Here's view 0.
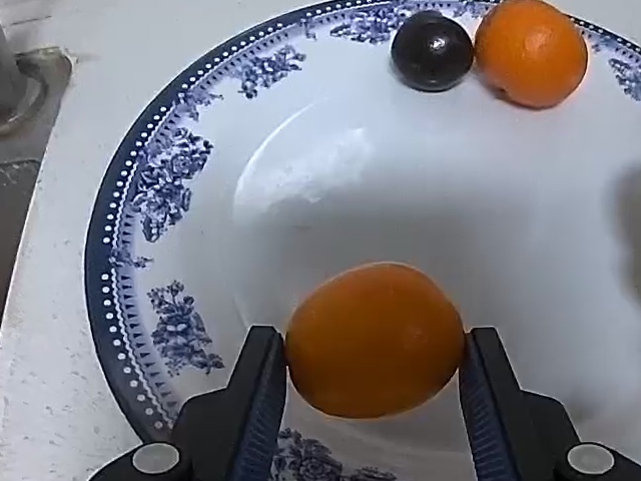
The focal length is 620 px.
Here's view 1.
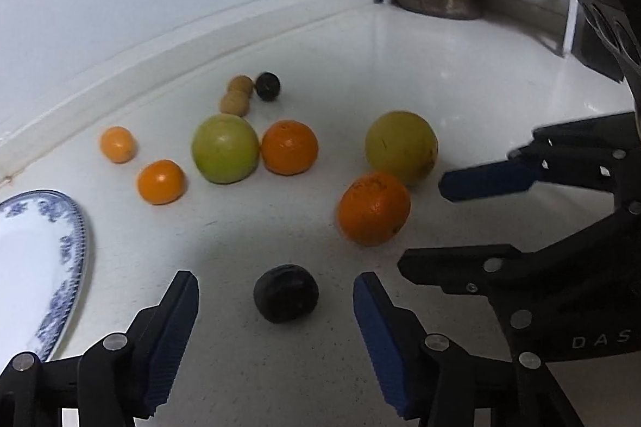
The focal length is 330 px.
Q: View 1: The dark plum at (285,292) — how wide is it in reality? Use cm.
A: Probably around 3.0 cm.
